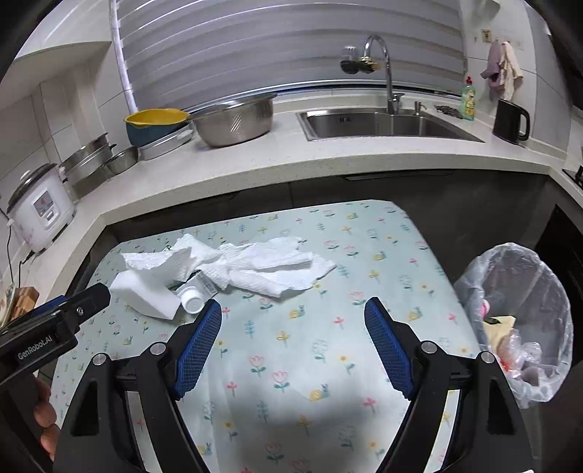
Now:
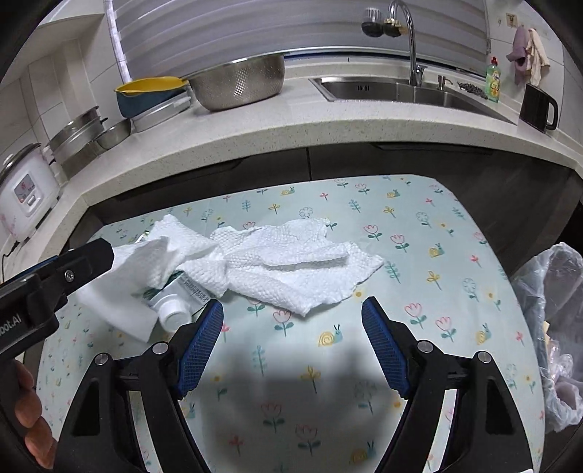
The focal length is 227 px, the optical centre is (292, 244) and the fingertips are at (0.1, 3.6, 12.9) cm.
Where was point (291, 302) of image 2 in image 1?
[269, 288]
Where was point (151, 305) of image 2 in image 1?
[176, 293]
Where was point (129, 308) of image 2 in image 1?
[161, 295]
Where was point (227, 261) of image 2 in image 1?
[229, 266]
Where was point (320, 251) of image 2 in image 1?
[291, 258]
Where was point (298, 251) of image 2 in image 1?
[277, 259]
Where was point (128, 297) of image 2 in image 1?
[161, 286]
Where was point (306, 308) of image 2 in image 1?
[279, 291]
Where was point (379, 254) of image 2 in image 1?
[333, 259]
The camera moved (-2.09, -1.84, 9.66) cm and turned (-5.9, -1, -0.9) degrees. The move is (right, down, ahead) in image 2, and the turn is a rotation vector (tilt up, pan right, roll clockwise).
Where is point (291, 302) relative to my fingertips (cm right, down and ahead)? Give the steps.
Same point in image 1: (269, 288)
Lens distortion: small
Corrected for the turn = (269, 288) rotated by (5.9, 1, 0.9) degrees = (273, 264)
Parallax in y = 264 - 302 = -38 px
Pixels from centre = 264 - 244 = 20 px
Depth = (focal length * move down - pixels from centre * move ahead) / parallax = (227 * (-1.84) - 20 * 9.66) / (-38) = (-417.68 - 193.2) / (-38) = -610.88 / (-38) = 16.1 cm
Right of the camera = (x - centre x) * depth / focal length = (291 - 292) * 16.1 / 227 = -0.1 cm
Down from the camera = (y - centre y) * depth / focal length = (302 - 244) * 16.1 / 227 = 4.1 cm
From the fingertips = (right, down, depth) - fingertips = (-0.1, 4.1, 16.1) - (0.1, 3.6, 12.9) = (-0.2, 0.5, 3.2) cm
Between the fingers? no
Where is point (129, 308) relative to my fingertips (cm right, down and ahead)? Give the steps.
Same point in image 1: (161, 295)
Lens distortion: too large to triangulate
Depth: about 13.9 cm
Right of the camera: about -12.9 cm
Down from the camera: about 5.0 cm
From the fingertips = (right, down, depth) - fingertips = (-12.9, 5.0, 13.9) - (0.1, 3.6, 12.9) = (-13.0, 1.4, 1.0) cm
Between the fingers? no
